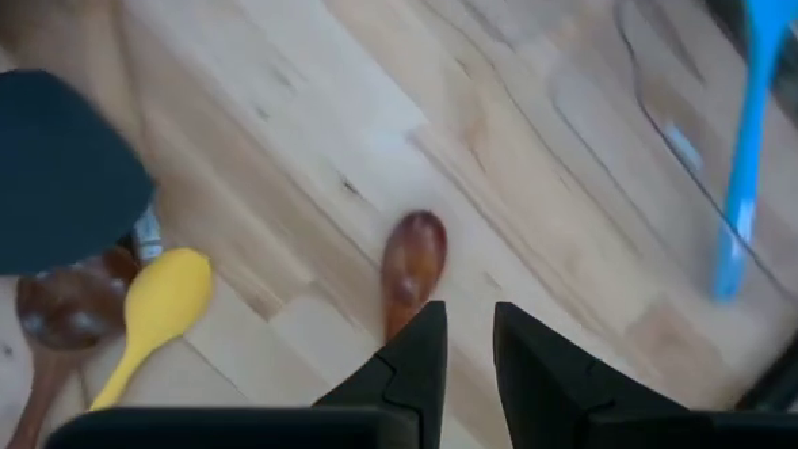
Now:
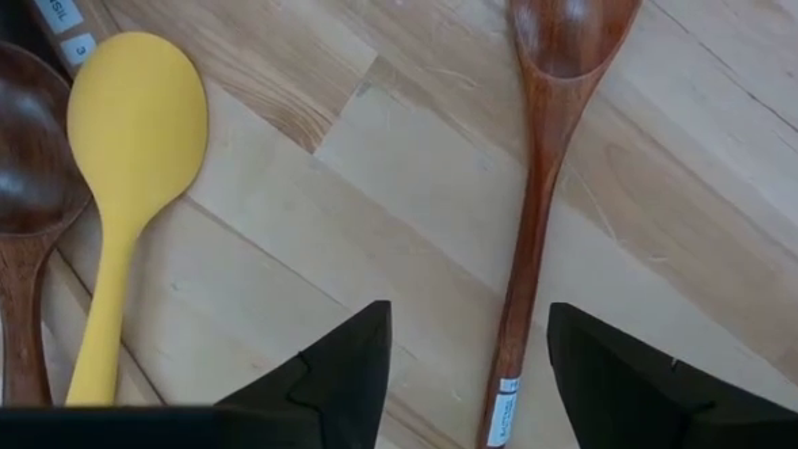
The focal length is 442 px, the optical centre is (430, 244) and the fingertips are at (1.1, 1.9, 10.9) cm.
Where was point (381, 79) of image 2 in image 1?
[313, 290]
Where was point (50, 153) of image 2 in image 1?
[116, 309]
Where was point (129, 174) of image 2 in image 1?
[156, 322]
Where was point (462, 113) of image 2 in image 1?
[352, 311]
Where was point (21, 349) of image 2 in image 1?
[29, 429]
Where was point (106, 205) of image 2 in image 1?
[133, 337]
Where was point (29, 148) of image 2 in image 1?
[105, 305]
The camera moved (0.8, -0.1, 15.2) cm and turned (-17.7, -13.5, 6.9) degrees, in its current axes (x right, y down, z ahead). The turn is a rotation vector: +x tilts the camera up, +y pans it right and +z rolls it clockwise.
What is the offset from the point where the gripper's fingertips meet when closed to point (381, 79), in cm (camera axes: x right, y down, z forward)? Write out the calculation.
In image 1: (313, 290)
Lens distortion: small
With the camera's turn undone = (313, 290) rotated by (17.7, 13.5, -6.9) degrees = (418, 160)
Parallax in y = 160 - 79 = 81 px
Pixels from centre = 160 - 244 = -84 px
Depth = (focal length · move down - pixels from centre · move ahead) / parallax = (442 · (-0.1) - (-84) · 15.2) / 81 = (-44.2 - (-1276.8)) / 81 = 1232.6 / 81 = 15.2 cm
Right of the camera = (x - centre x) · depth / focal length = (381 - 430) · 15.2 / 442 = -1.7 cm
Down from the camera = (y - centre y) · depth / focal length = (79 - 244) · 15.2 / 442 = -5.7 cm
Offset = (right, down, depth) - fingertips = (-1.7, -5.7, 15.2) - (1.1, 1.9, 10.9) = (-2.8, -7.6, 4.3) cm
If I closed now, would that point be between the fingertips? no
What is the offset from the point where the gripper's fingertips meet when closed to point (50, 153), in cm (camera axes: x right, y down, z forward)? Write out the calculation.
In image 1: (116, 309)
Lens distortion: small
With the camera's turn undone = (116, 309) rotated by (17.7, 13.5, -6.9) degrees = (255, 199)
Parallax in x = 255 - 50 = 205 px
Pixels from centre = 255 - 430 = -175 px
Depth = (focal length · move right - pixels from centre · move ahead) / parallax = (442 · 0.8 - (-175) · 15.2) / 205 = (353.6 - (-2660)) / 205 = 3013.6 / 205 = 14.7 cm
Right of the camera ≈ -12.8 cm
Down from the camera ≈ -3.1 cm
Offset = (right, down, depth) - fingertips = (-12.8, -3.1, 14.7) - (1.1, 1.9, 10.9) = (-13.9, -5.0, 3.8) cm
If I closed now, would that point be between the fingertips? no
